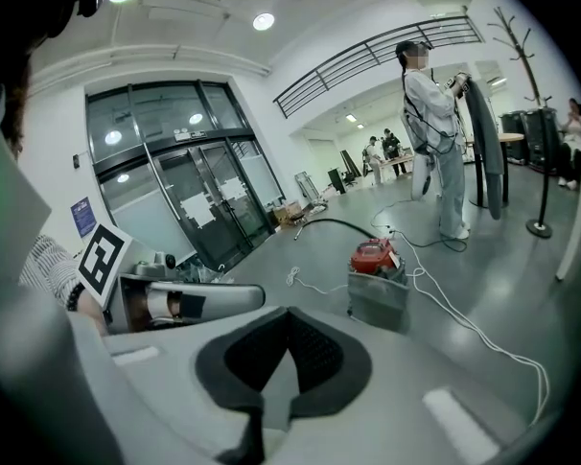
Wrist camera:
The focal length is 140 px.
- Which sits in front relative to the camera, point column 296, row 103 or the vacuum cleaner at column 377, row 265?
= vacuum cleaner at column 377, row 265
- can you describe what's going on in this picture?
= a fisheye view from a gripper shows a bright indoor room where a person in a cap handles a grey garment by a coat rack, with more people in the background.
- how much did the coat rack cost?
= can't tell from the photo
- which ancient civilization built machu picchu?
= the inca
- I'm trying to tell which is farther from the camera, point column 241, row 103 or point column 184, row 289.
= point column 241, row 103
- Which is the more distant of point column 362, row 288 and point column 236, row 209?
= point column 236, row 209
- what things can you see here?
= glass doors, coat rack, grey garment, red and grey machine, white cable, black and white marker, railing, people
